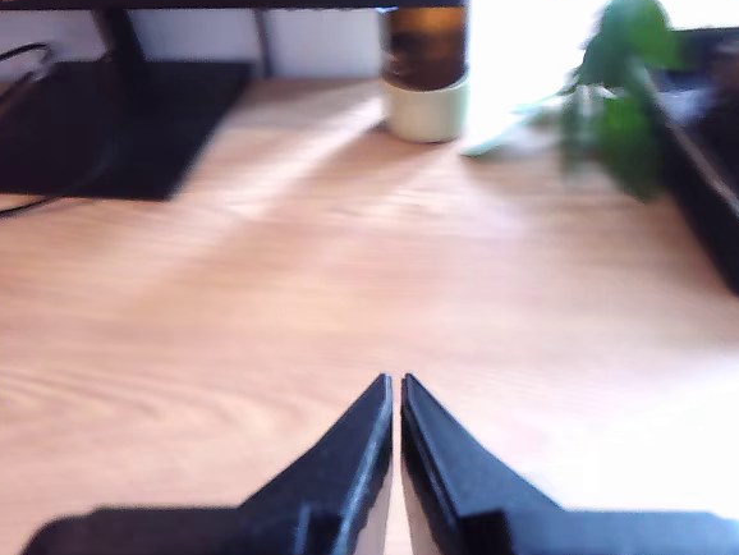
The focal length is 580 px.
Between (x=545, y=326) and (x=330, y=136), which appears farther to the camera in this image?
(x=330, y=136)

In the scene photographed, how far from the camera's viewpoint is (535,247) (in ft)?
1.05

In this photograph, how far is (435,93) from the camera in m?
0.37

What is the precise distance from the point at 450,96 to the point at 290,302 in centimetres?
17.4

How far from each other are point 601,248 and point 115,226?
11.39 inches

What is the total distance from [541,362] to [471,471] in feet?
0.62

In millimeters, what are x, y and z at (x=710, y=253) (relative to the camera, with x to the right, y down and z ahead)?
(179, -12, 300)

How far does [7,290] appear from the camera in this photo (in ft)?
1.09

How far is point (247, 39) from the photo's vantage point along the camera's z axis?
47.1cm

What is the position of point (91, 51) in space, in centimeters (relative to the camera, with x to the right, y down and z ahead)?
(-23.6, -19.2, 49.9)

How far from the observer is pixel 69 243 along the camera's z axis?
35.8 cm

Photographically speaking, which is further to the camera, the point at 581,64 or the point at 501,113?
the point at 501,113

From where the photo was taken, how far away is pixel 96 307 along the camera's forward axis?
1.039ft

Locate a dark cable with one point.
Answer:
[15, 53]

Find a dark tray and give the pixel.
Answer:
[725, 203]

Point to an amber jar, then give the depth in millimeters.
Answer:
(426, 81), 365 millimeters

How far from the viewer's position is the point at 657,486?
0.718ft

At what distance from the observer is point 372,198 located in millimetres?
363

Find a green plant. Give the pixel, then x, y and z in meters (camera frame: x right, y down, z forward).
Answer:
[620,76], at (0.145, -0.116, 0.331)

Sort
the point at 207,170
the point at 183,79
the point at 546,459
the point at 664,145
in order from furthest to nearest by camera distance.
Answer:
the point at 183,79, the point at 207,170, the point at 664,145, the point at 546,459

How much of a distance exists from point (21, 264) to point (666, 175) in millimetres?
383
